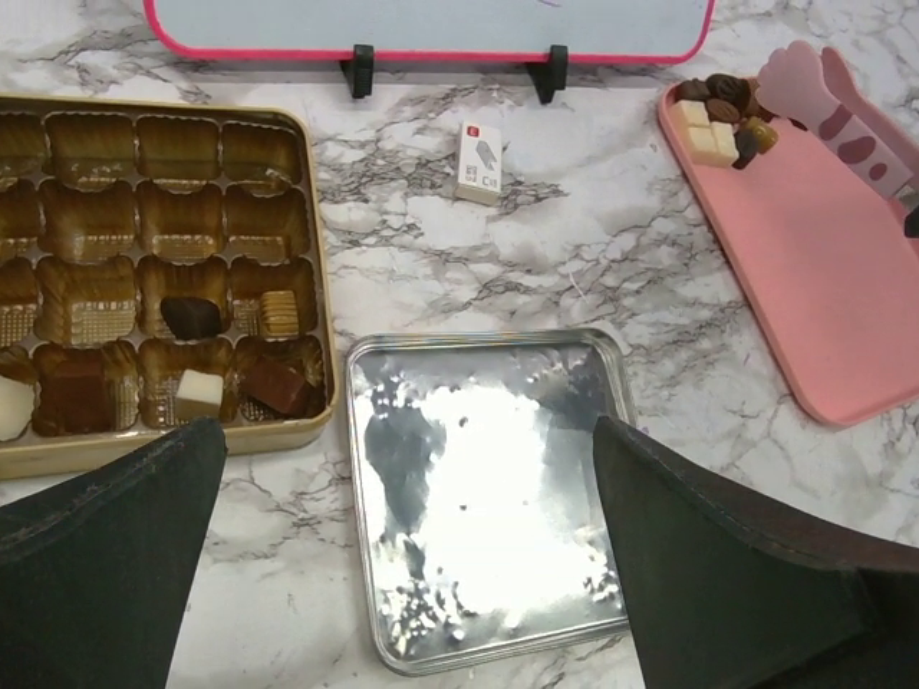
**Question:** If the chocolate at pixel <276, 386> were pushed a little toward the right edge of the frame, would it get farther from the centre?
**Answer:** no

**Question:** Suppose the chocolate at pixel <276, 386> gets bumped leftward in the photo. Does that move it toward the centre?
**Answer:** no

